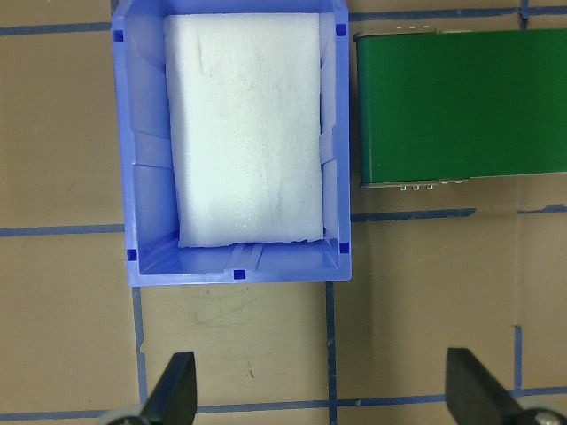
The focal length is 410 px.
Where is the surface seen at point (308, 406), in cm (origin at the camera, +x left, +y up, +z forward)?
(-2.9, -24.9, 53.0)

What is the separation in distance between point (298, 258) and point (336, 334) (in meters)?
0.160

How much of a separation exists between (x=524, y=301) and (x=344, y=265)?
30.0 cm

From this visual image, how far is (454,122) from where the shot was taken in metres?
0.428

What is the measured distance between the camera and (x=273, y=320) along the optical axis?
51.8 centimetres

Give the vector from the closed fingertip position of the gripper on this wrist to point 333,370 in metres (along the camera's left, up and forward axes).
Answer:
(-0.049, -0.143, 0.366)

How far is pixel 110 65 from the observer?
486 mm

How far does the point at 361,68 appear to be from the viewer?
42.5 centimetres

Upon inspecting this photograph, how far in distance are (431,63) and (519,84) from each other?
0.097m

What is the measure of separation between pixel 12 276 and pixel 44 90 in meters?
0.231

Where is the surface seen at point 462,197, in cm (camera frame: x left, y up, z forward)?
(-21.9, 2.0, 50.9)

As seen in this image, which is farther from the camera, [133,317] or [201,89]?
[133,317]

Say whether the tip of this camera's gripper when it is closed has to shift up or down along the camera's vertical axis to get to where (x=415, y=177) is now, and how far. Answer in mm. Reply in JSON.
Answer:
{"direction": "up", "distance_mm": 96}

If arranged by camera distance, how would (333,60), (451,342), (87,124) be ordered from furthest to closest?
(451,342) → (87,124) → (333,60)

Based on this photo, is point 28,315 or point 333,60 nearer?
point 333,60

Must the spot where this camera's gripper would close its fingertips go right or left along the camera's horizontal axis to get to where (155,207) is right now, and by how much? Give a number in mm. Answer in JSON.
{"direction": "left", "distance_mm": 144}

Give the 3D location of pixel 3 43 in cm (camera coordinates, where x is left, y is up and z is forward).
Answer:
(33.3, 20.1, 48.2)

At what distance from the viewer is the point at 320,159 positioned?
466 mm

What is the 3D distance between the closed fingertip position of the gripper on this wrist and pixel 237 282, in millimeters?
217

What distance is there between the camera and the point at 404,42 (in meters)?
0.419

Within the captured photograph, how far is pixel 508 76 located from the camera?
0.426 meters

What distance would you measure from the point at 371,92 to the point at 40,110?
1.271 ft

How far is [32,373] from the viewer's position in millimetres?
519

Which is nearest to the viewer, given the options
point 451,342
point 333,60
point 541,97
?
point 333,60

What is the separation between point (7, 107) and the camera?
0.489 metres

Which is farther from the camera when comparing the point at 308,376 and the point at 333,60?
the point at 308,376

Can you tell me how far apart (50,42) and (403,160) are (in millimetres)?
430
